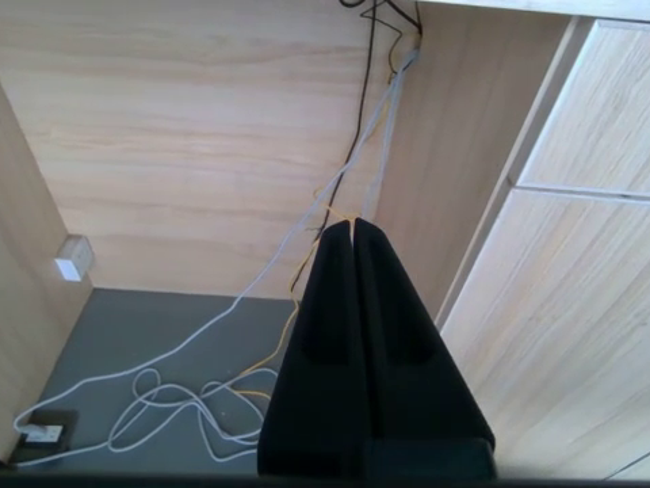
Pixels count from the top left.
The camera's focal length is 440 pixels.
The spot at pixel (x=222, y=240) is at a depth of 1111 mm.
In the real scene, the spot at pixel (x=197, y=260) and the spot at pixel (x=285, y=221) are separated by 278 mm, point to point.
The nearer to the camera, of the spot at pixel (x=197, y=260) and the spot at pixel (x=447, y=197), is the spot at pixel (x=447, y=197).
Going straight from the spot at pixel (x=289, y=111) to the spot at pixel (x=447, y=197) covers 444 mm.
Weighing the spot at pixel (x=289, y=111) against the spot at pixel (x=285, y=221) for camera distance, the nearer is the spot at pixel (x=289, y=111).
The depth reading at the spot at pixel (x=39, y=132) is 920 mm.
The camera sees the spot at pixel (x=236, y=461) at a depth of 984 mm.
